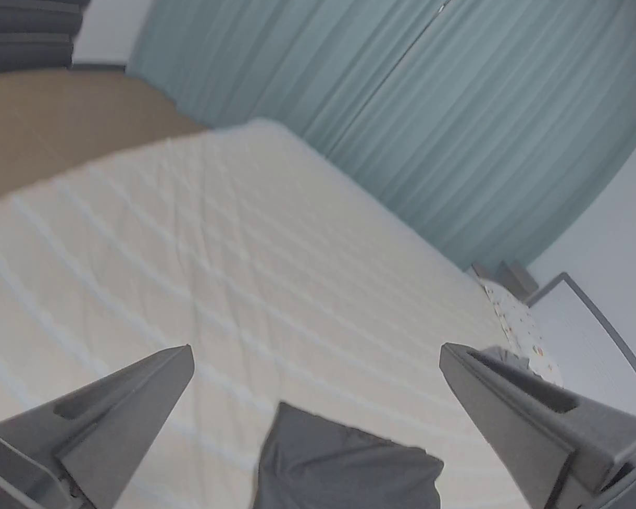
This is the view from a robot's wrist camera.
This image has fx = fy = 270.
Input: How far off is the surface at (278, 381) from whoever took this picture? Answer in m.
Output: ~0.373 m
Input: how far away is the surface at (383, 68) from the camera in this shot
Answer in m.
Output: ~1.231 m
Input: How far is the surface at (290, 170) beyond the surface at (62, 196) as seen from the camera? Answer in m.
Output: ~0.634 m
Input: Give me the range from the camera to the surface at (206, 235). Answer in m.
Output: ~0.467 m
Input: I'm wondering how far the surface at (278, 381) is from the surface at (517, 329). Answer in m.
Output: ~1.333 m
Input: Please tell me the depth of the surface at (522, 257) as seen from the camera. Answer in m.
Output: ~1.693 m
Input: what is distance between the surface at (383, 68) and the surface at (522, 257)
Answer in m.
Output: ~1.600 m
